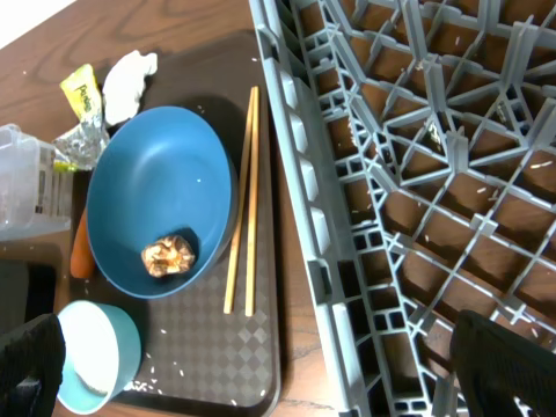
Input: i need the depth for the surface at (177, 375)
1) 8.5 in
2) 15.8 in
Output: 2)
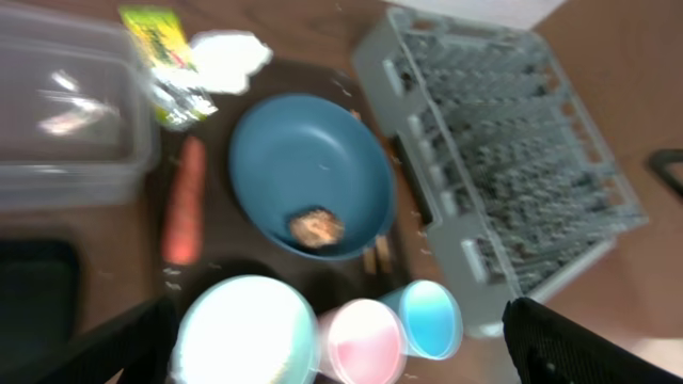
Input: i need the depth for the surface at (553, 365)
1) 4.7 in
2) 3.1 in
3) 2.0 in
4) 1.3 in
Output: 2)
